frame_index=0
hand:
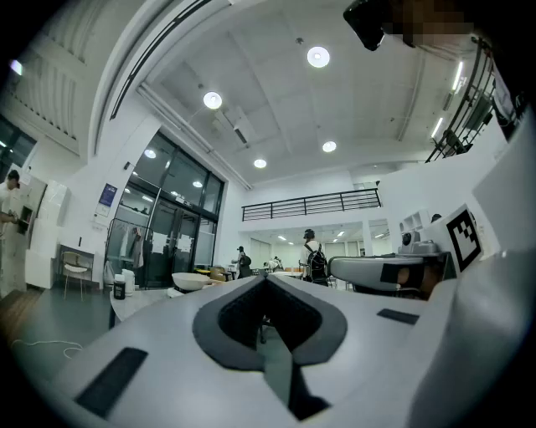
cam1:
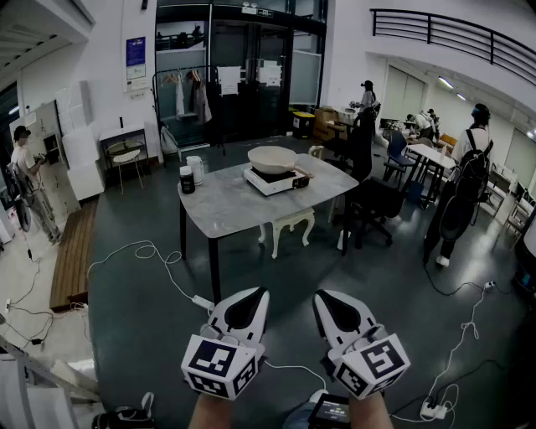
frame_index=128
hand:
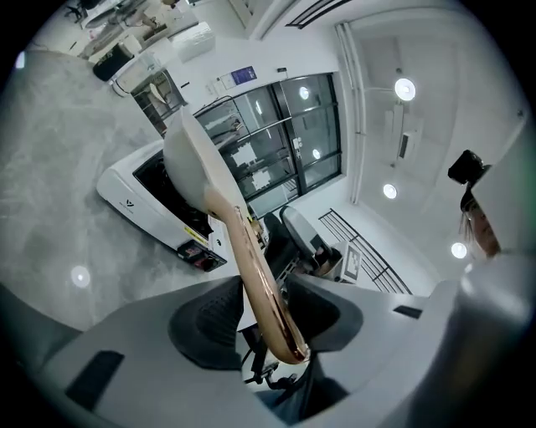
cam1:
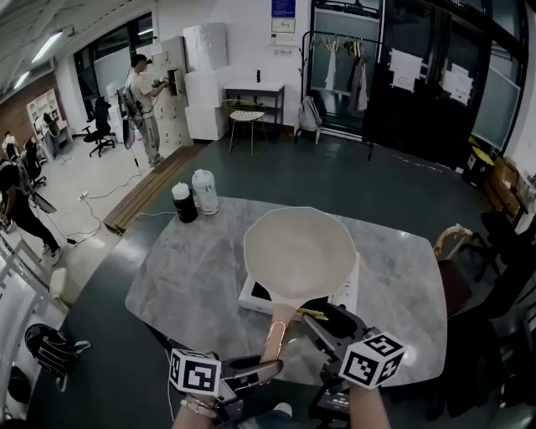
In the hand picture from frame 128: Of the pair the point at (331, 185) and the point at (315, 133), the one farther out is the point at (331, 185).
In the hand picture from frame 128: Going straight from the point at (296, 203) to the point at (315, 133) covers 2.20 metres.
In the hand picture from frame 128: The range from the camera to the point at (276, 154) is 3.14 metres.
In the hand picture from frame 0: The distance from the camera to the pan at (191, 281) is 0.73 metres.
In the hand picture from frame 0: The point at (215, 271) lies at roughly 3.84 metres from the camera.
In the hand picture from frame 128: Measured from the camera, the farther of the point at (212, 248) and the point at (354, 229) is the point at (354, 229).
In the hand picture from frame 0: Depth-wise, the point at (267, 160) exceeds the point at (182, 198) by 2.00 metres.
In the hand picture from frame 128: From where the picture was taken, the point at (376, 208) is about 3.92 metres away.
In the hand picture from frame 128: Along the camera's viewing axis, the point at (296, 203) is 4.09 metres out.
